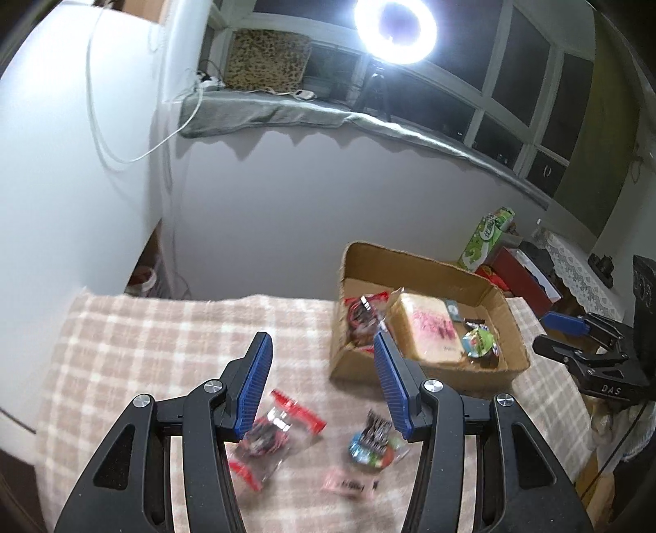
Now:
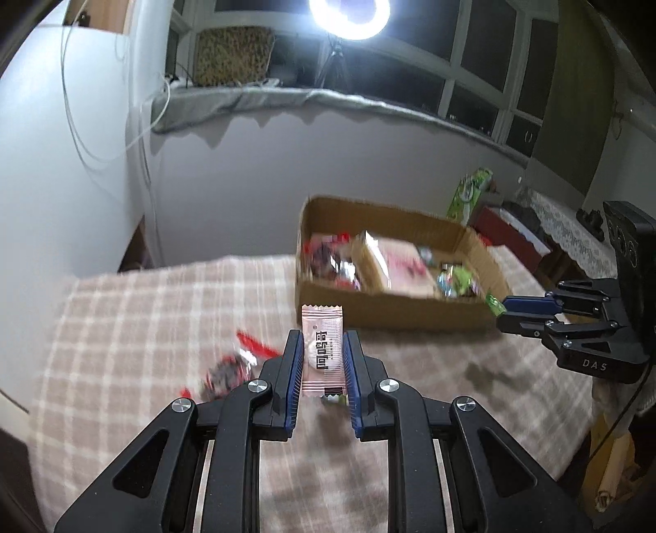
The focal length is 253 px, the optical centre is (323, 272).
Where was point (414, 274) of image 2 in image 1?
[444, 338]
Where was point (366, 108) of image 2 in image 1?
[402, 137]
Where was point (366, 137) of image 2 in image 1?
[398, 168]
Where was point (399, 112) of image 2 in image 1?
[433, 145]
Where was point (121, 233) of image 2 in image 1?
[137, 238]
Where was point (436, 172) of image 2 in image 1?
[460, 209]
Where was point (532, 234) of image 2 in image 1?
[545, 278]
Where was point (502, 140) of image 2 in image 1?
[523, 175]
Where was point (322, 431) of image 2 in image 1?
[347, 485]
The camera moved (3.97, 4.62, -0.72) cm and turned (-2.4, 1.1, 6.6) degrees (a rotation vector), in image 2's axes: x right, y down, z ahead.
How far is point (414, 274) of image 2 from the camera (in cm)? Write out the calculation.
Same point in image 1: (444, 338)
Lens distortion: too large to triangulate
Depth by eye ≈ 28.4 cm
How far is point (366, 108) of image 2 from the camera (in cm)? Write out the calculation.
Same point in image 1: (402, 137)
Lens distortion: too large to triangulate
Depth by eye ≈ 57.9 cm
